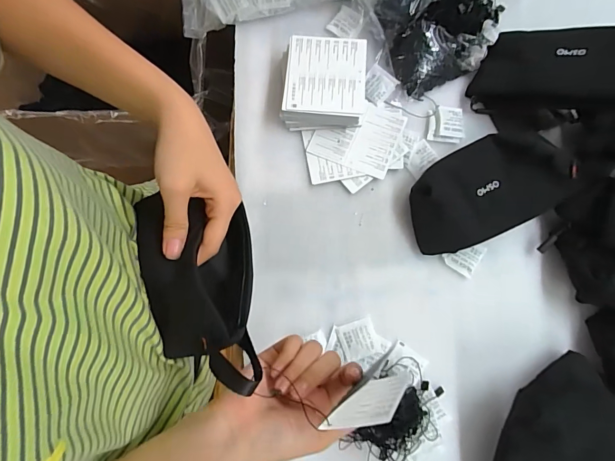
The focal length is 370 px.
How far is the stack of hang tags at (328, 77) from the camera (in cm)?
45.0
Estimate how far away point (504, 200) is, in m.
0.40
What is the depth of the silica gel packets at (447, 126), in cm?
45.6
